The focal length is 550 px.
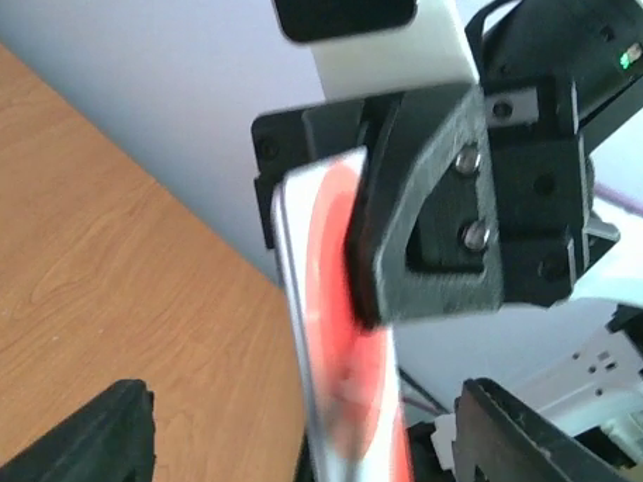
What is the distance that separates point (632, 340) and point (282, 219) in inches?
18.17

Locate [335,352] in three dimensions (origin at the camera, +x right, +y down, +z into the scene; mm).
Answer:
(2, 17, 88)

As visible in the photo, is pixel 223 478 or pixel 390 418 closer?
pixel 390 418

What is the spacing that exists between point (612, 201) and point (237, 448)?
1.355 ft

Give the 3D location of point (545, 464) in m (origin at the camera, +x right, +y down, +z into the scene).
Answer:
(0.026, 0.026, 0.067)

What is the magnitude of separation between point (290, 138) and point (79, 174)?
1.785 feet

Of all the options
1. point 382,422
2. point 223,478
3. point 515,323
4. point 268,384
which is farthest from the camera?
point 515,323

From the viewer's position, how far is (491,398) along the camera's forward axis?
83mm

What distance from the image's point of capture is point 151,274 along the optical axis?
2.047 feet

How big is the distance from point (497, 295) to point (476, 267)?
0.045 feet

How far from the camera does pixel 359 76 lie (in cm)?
17.4

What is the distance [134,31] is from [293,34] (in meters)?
0.634

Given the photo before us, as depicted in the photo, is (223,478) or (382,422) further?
(223,478)

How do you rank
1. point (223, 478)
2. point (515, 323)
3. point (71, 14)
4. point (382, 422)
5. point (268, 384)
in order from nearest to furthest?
point (382, 422) → point (223, 478) → point (268, 384) → point (71, 14) → point (515, 323)

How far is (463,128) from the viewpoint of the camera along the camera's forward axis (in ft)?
0.465

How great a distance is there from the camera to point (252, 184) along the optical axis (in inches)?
31.10

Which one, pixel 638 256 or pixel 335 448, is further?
pixel 638 256

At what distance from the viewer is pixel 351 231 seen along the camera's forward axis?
0.337 ft

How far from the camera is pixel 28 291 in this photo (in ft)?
1.609

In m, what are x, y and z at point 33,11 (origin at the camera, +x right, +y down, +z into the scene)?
(-0.393, -0.313, 0.712)

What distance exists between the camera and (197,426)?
53.8 cm

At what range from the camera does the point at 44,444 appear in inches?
2.64

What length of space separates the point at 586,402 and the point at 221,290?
424 millimetres
